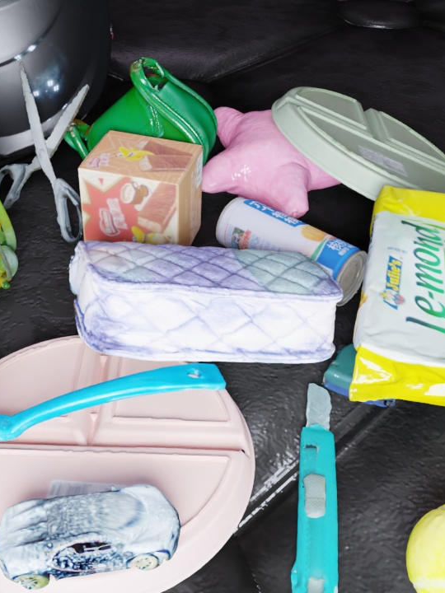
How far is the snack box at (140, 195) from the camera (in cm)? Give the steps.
Opposite edges: (78, 188), (201, 188)
Real size ~ 11.4 cm
Size in pixels = 201 - 78 = 123 px
Focal length ~ 760 px
Depth = focal length * real size / size in pixels = 760 * 11.4 / 123 = 70.4 cm
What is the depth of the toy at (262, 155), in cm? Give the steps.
Opposite edges: (221, 151), (340, 184)
Real size ~ 12.9 cm
Size in pixels = sqrt((340 - 221)**2 + (184 - 151)**2) = 123 px
Depth = focal length * real size / size in pixels = 760 * 12.9 / 123 = 79.7 cm
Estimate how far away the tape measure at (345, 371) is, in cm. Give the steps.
Opposite edges: (344, 346), (389, 406)
Real size ~ 5.8 cm
Size in pixels = sqrt((389 - 344)**2 + (406 - 346)**2) = 75 px
Depth = focal length * real size / size in pixels = 760 * 5.8 / 75 = 58.8 cm
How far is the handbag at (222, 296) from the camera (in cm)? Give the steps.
Opposite edges: (69, 284), (342, 299)
Real size ~ 20.7 cm
Size in pixels = sqrt((342 - 69)**2 + (299 - 284)**2) = 273 px
Depth = focal length * real size / size in pixels = 760 * 20.7 / 273 = 57.6 cm
